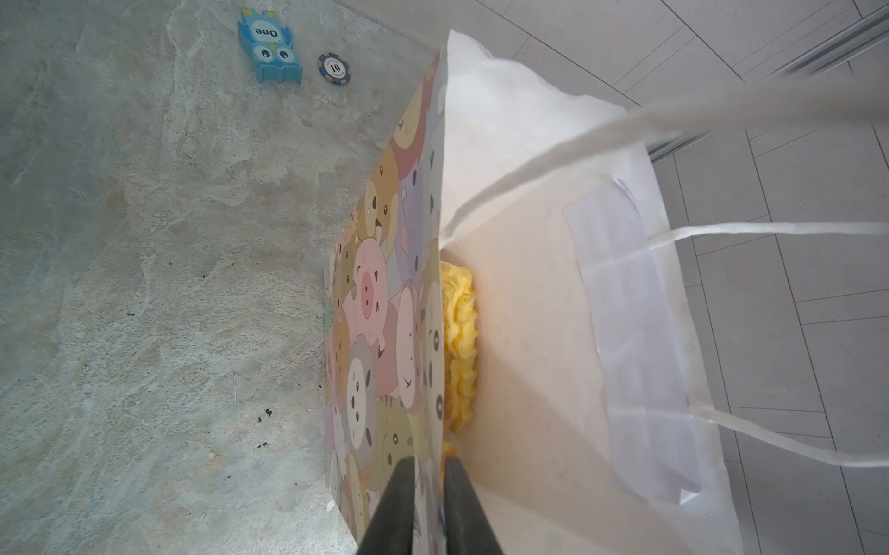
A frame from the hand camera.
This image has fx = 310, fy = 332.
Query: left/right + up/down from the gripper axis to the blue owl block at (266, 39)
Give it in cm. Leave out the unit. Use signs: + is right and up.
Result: [-18.0, 16.4]
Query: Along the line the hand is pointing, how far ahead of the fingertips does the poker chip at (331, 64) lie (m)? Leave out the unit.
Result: 0.398
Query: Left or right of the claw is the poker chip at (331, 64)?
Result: left
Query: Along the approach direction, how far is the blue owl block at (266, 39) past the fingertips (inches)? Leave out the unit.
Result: 14.3
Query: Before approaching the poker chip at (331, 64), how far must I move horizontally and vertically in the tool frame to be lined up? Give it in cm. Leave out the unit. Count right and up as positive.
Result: [-12.2, 14.7]
